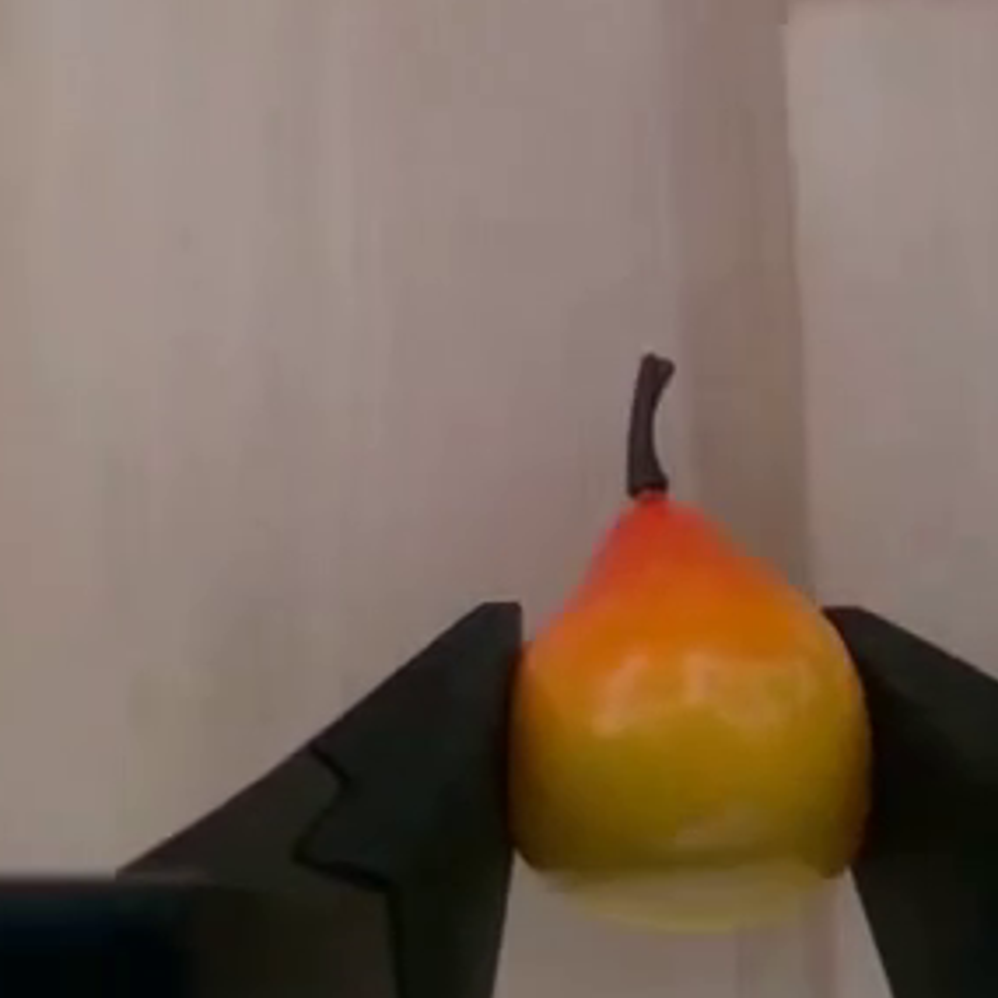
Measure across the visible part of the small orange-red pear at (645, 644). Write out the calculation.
Actual size ≈ 2.4 cm
Edges: (534, 644), (838, 644)
Size in pixels = 838 - 534 = 304 px
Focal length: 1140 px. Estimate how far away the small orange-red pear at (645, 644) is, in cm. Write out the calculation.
Depth = focal length * actual size / size in pixels = 1140 * 2.4 / 304 = 9.0 cm
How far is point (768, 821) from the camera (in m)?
0.083
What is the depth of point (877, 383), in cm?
13.3
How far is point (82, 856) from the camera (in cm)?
13.2
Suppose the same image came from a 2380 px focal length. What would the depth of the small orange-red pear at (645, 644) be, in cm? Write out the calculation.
Depth = focal length * actual size / size in pixels = 2380 * 2.4 / 304 = 18.8 cm
